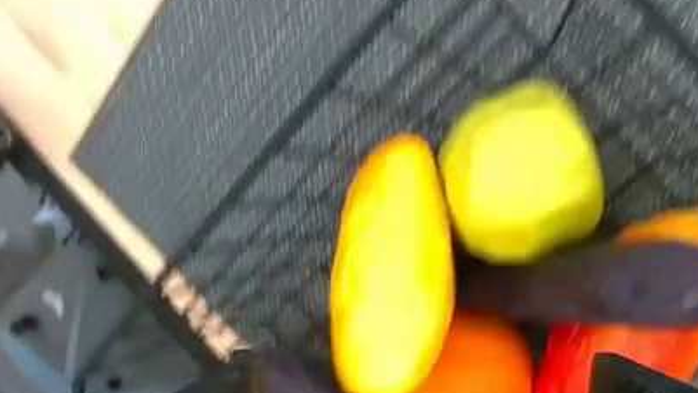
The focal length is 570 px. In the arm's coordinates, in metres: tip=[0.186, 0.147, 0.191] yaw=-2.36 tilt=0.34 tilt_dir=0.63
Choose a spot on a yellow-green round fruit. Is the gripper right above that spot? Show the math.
Yellow-green round fruit: at (521, 169)
Where the gripper would land: (517, 225)
Gap right in the picture ≈ -0.001 m
Gap up in the picture ≈ 0.023 m
Picture right, in the arm's axes = (cos(yaw), sin(yaw)) = (cos(-2.36), sin(-2.36)) = (-0.710, -0.704)
Picture up, in the arm's axes = (-sin(yaw), cos(yaw)) = (0.704, -0.710)
Move = gap right × picture right + gap up × picture up = -0.001 × (-0.710, -0.704) + 0.023 × (0.704, -0.710) = (0.017, -0.016) m
Target = tip + move = (0.186, 0.147) + (0.017, -0.016) = (0.203, 0.131) m
Length of the move = √(0.017² + (-0.016)²) = 0.023 m
Lined up (within 0.02 m)? 0.023 ≥ 0.02, so no
